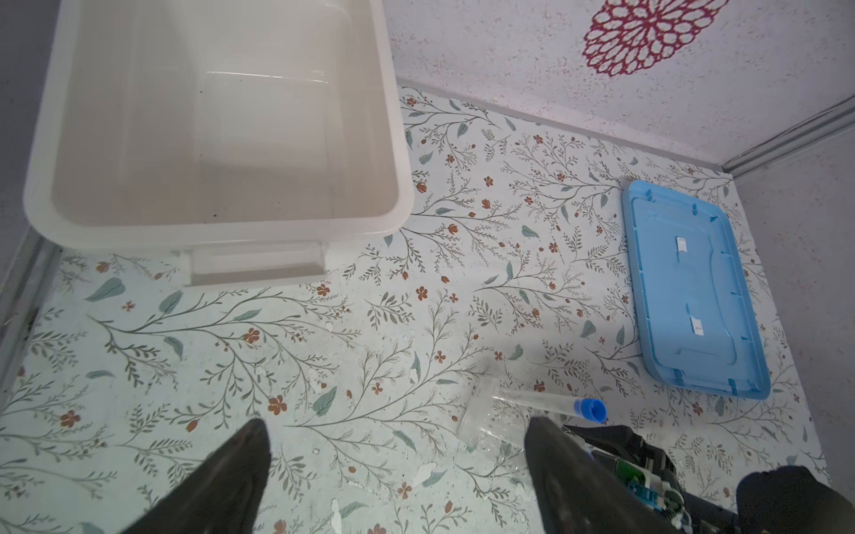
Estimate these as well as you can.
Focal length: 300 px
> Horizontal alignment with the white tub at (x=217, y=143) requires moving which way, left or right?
Easy: left.
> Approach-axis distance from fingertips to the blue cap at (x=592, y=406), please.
The blue cap at (x=592, y=406): 10.5 cm.
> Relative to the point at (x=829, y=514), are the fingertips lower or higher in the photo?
In the photo, the fingertips appear higher than the point at (x=829, y=514).
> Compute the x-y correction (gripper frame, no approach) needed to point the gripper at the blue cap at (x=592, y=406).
The sideways and vertical offset from the gripper's axis to the blue cap at (x=592, y=406) is 15.6 cm to the right and 11.8 cm down.
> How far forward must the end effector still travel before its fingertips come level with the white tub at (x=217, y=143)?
Estimated 35.5 cm.
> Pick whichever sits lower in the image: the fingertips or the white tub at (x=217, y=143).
In the image, the fingertips appear lower than the white tub at (x=217, y=143).
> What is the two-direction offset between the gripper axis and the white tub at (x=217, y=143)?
Move the gripper 23.3 cm to the left and 4.5 cm up.
